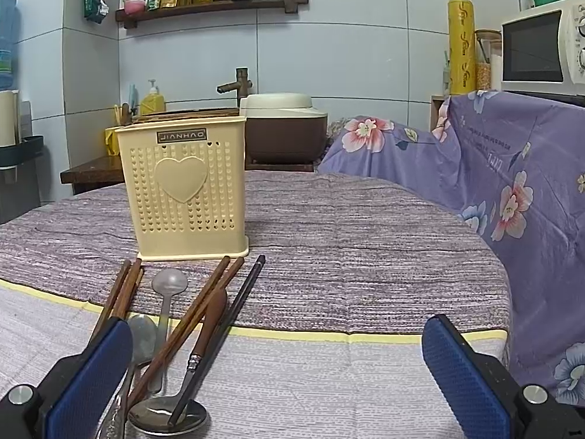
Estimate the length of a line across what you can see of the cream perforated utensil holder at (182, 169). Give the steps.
True size ≈ 13.0 cm
Edge pixels: (127, 193), (244, 185)
Size in pixels = √((244 - 127)² + (193 - 185)²) = 117 px
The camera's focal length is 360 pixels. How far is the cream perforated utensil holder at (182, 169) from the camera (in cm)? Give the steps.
Depth = focal length × true size / size in pixels = 360 × 13.0 / 117 = 40.0 cm
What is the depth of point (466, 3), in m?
0.955
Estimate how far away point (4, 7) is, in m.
0.766
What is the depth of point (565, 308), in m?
0.457
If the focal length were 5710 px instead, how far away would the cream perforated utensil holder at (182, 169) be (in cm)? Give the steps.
Depth = focal length × true size / size in pixels = 5710 × 13.0 / 117 = 634.4 cm
